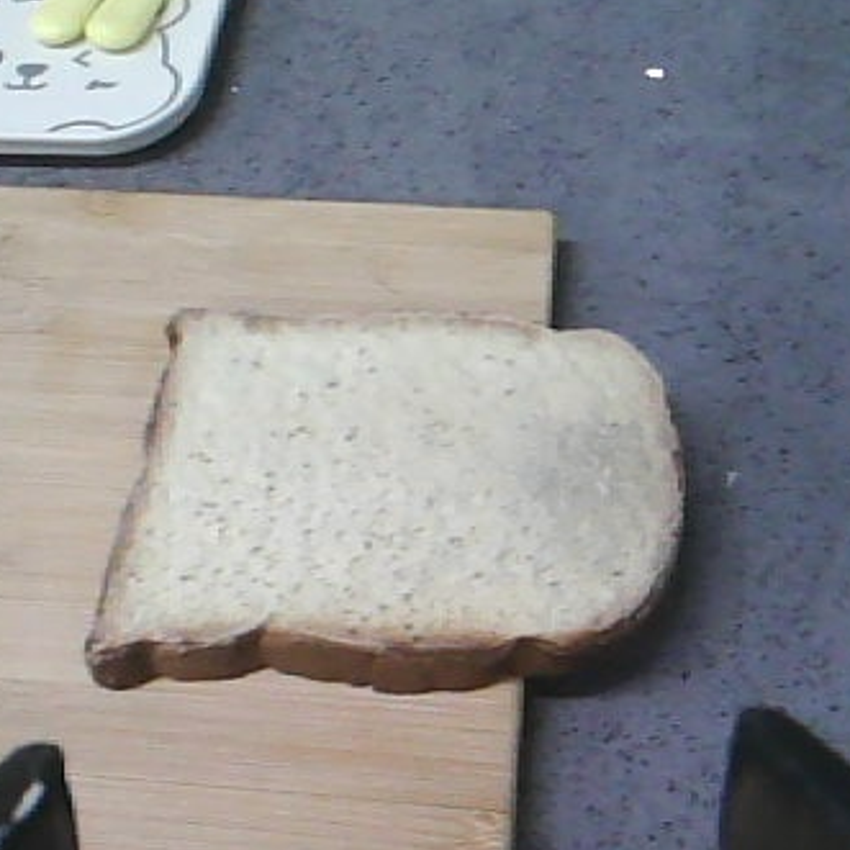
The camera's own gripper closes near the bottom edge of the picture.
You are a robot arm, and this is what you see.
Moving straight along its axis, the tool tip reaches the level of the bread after 19.2 centimetres.
